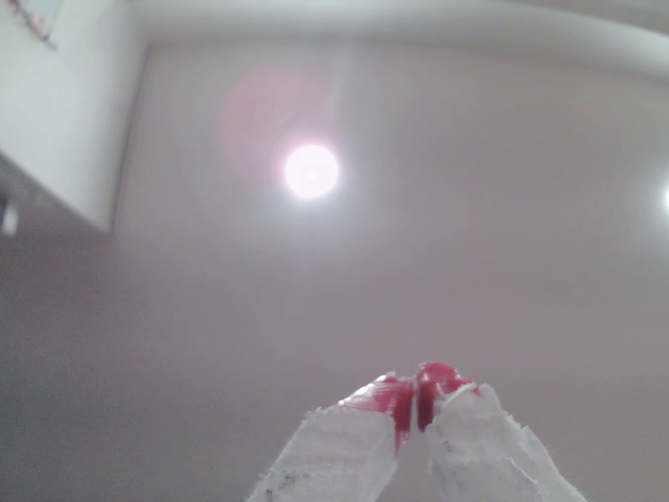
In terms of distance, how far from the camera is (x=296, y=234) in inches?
39.20

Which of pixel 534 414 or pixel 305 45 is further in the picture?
pixel 305 45

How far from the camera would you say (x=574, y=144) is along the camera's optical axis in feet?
3.33

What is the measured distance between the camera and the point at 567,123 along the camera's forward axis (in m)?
1.02

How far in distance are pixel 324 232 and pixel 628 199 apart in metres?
0.59

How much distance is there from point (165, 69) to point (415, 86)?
1.658 ft

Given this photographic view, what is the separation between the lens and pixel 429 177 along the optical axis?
1.01m

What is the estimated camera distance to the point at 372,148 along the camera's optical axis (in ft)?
3.36

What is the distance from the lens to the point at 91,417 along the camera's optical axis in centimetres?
94.2

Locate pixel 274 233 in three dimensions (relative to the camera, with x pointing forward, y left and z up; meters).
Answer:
(0.998, 0.104, 0.030)

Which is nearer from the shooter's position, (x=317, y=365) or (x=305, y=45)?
(x=317, y=365)

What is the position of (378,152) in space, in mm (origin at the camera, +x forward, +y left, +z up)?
(1021, -79, 178)

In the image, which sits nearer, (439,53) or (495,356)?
(495,356)

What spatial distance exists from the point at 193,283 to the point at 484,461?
94.6cm

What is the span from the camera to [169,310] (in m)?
0.98

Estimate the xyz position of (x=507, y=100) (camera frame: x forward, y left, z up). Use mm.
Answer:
(1036, -331, 295)

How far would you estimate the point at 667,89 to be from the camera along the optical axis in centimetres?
103.9

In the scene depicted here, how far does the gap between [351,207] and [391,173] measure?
9.6 cm

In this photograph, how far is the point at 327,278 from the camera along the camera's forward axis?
0.98m

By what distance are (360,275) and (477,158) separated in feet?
1.00

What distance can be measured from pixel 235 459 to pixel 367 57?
787 millimetres
